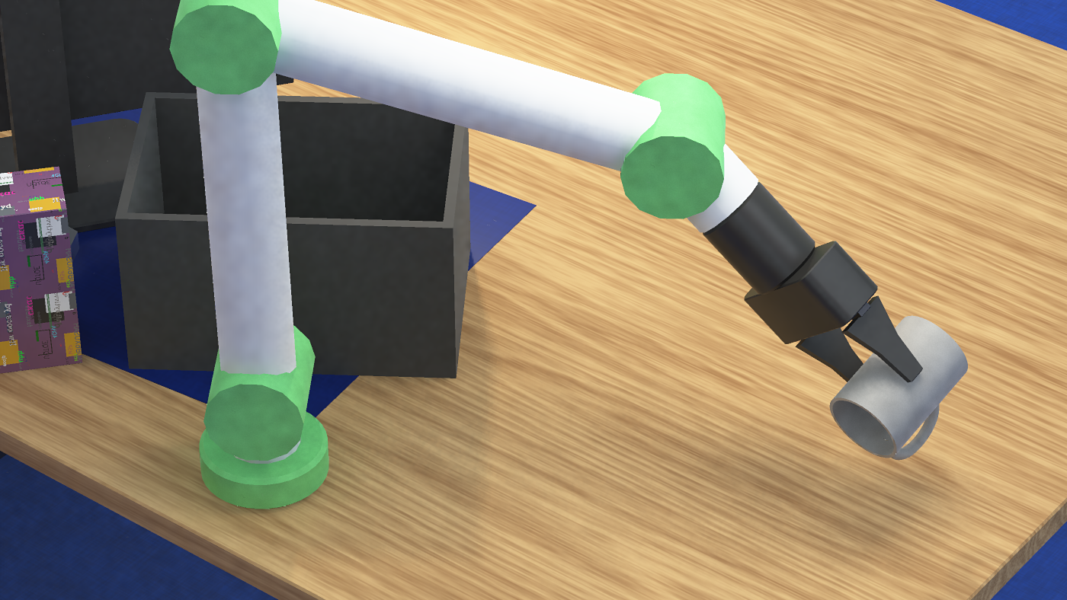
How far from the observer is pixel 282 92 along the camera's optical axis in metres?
3.581

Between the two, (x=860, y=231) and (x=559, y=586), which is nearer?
(x=559, y=586)

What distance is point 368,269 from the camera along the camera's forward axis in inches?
123.63

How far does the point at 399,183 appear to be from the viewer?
130.56 inches

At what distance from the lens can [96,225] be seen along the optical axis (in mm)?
3388

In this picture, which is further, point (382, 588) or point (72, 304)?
point (72, 304)

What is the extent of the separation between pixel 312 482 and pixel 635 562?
0.293 meters

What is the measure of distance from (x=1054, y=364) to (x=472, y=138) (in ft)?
2.131

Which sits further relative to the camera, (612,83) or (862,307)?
(612,83)

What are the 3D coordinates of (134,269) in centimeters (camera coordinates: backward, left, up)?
(-315.4, 35.7, 2.7)

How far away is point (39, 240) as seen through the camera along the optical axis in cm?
313.7

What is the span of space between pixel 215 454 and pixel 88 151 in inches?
20.52

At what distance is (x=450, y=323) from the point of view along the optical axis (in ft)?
10.408

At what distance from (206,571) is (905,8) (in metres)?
1.135

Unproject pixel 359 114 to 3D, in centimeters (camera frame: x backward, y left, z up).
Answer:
(-327.0, 16.2, 17.2)

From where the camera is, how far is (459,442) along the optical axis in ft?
10.302

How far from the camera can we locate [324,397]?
3.190 meters
